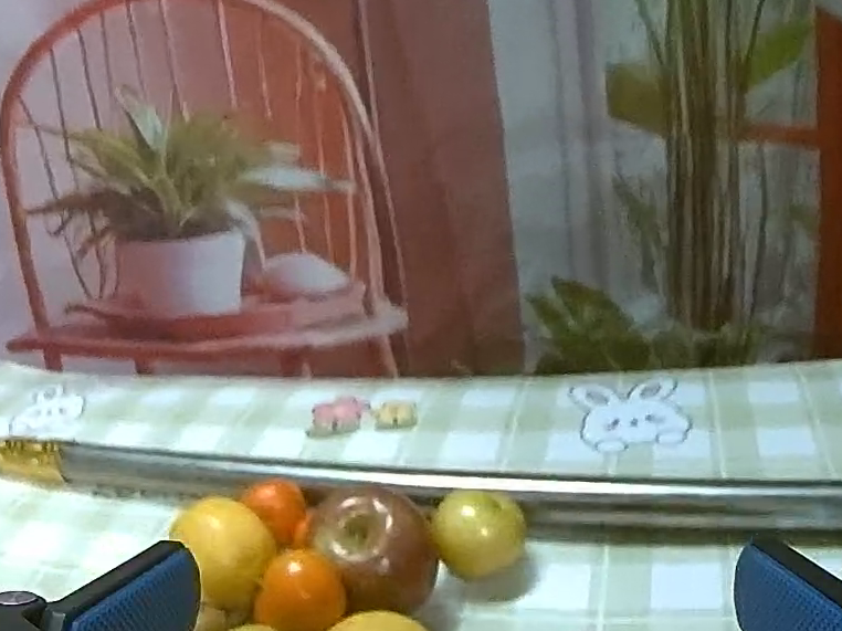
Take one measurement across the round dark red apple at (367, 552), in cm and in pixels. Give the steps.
Physical size ≈ 5.5 cm
Opposite edges: (318, 552), (438, 552)
Size in pixels = 438 − 318 = 120 px
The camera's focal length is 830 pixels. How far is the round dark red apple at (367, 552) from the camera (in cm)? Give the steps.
Depth = focal length × physical size ÷ size in pixels = 830 × 5.5 ÷ 120 = 38.0 cm
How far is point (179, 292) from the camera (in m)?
0.81
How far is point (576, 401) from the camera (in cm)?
55.5
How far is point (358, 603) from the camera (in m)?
0.36
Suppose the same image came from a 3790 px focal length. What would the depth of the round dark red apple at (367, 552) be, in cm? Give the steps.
Depth = focal length × physical size ÷ size in pixels = 3790 × 5.5 ÷ 120 = 173.7 cm
